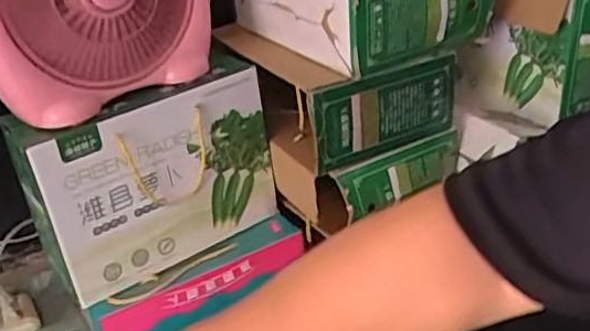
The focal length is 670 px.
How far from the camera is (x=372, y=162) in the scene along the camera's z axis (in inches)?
41.02

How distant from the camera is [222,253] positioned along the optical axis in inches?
41.72

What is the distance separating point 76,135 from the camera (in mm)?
899

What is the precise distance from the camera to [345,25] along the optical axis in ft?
3.119

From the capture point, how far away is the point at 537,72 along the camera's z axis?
1.112 meters

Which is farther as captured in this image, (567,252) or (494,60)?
(494,60)

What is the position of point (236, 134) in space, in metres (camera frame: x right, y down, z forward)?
(-0.091, -0.049, 1.059)

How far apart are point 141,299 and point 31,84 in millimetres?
341

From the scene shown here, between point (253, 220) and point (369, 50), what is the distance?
13.90 inches

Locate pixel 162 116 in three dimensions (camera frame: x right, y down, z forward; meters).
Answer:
(-0.189, -0.071, 0.974)

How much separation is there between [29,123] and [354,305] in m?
0.744

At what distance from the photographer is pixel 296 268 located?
34.7 cm

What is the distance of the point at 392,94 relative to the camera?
1.004 metres

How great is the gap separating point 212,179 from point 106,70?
9.08 inches

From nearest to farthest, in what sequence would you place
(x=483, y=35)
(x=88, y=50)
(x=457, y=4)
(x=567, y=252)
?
(x=567, y=252) < (x=88, y=50) < (x=457, y=4) < (x=483, y=35)

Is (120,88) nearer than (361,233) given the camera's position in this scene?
No

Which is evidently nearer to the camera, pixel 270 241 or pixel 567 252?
pixel 567 252

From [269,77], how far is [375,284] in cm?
74.0

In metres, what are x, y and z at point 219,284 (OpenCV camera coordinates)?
(-0.115, 0.182, 1.043)

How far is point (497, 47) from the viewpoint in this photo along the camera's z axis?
1.145 m

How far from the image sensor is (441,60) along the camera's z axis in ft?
3.400

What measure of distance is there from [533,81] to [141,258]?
700 millimetres

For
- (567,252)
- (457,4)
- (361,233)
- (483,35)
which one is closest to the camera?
(567,252)
